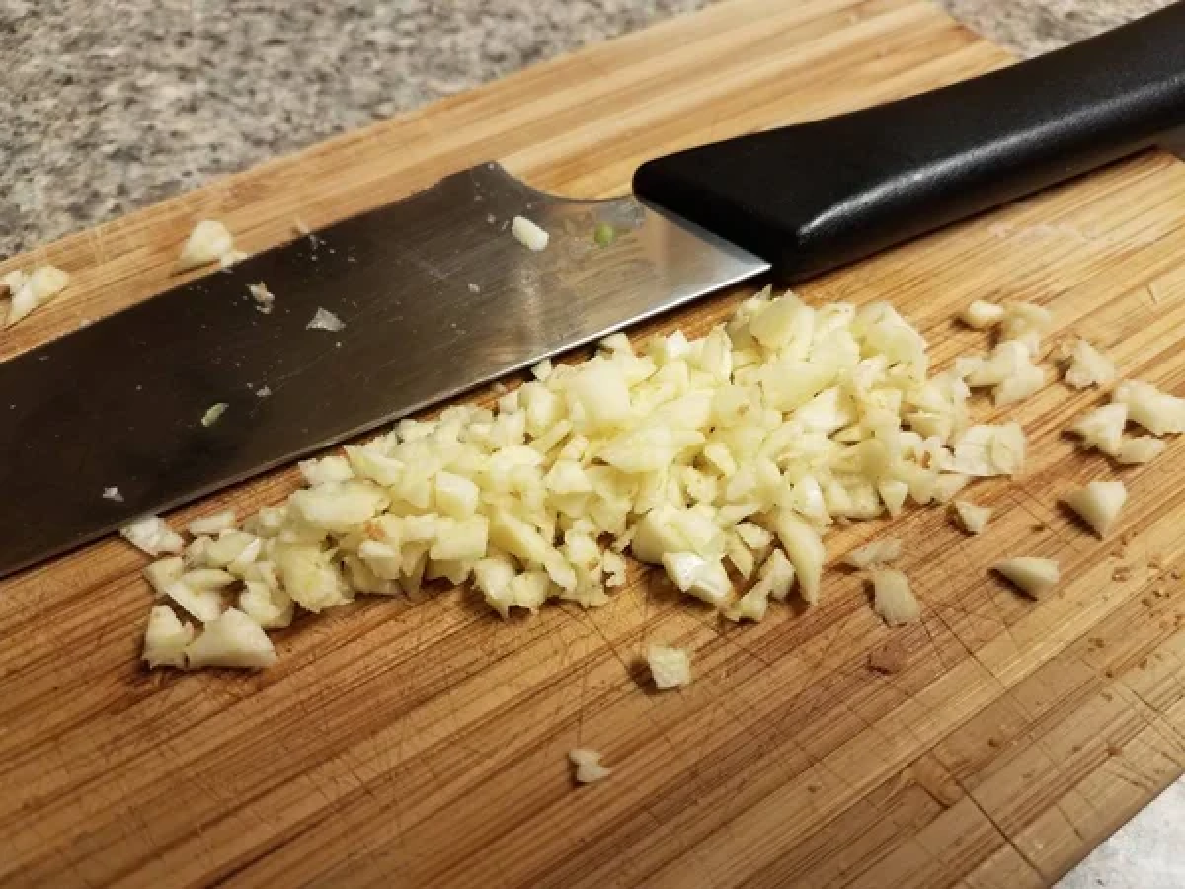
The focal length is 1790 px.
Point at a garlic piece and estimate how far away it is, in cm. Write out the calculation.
Location: (232, 645)
Edges: (186, 646), (271, 643)
Span in pixels = √((271 - 186)² + (646 - 643)²) = 85 px
Actual span ≈ 1.2 cm
Distance from the camera = focal length · actual span / span in pixels = 1790 · 1.2 / 85 = 25.3 cm
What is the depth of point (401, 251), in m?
0.29
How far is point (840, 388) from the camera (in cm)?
26.8
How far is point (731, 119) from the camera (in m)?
0.33
